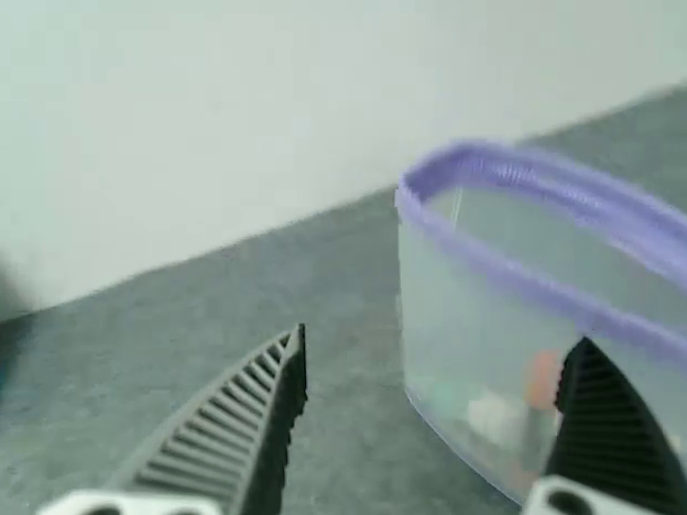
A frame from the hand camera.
Estimate depth: the surface at <552, 468>. Roughly is fine. Answer: 74 mm
Depth comparison between the surface at <582, 402> and the surface at <283, 162>: which is farther? Answer: the surface at <283, 162>
So how far away from us is the surface at <80, 78> in this picture? Roughly is fine. Answer: 387 mm
Tell me the distance between the surface at <80, 78> and the surface at <582, 402>. Roughly is fine. Answer: 420 mm
I'm trying to figure out if the surface at <442, 489> or the surface at <360, 418> is closer to the camera. Which? Answer: the surface at <442, 489>
